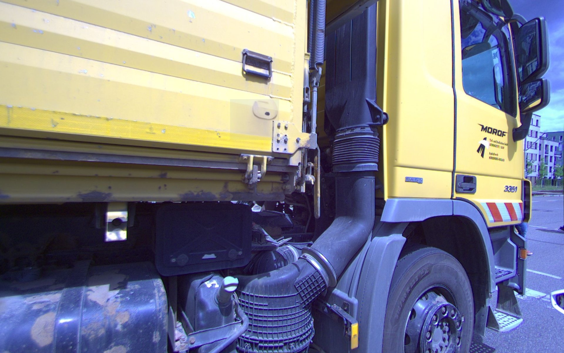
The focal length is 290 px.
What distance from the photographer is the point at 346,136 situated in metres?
1.63

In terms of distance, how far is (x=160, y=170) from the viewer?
101 centimetres

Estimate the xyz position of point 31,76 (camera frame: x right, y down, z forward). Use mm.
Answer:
(-897, -348, 1027)

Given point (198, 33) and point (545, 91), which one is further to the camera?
point (545, 91)

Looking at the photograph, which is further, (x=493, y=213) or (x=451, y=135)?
(x=493, y=213)

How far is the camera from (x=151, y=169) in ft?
3.84

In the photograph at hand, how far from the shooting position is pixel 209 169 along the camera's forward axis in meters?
1.24

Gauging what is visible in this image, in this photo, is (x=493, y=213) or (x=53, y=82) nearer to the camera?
(x=53, y=82)

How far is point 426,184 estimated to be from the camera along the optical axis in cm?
156

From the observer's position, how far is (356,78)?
168cm

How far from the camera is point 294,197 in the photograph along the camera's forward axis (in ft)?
8.91

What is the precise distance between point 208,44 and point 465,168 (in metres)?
1.82

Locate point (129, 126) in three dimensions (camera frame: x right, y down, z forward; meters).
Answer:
(-0.66, -0.21, 1.23)

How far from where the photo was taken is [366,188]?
1613 millimetres

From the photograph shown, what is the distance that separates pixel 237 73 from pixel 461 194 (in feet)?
5.52

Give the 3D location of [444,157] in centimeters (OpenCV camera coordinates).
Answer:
(97, -12, 174)

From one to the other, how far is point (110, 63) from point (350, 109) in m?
1.21

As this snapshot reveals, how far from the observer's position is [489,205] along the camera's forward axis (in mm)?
2302

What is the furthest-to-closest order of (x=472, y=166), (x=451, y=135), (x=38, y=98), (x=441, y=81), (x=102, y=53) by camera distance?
(x=472, y=166) > (x=451, y=135) > (x=441, y=81) > (x=102, y=53) > (x=38, y=98)

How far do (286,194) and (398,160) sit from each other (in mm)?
1439

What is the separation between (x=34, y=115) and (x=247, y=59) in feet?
2.55

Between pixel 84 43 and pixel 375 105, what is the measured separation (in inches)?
58.0

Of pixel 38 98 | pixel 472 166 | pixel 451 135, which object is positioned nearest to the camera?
pixel 38 98
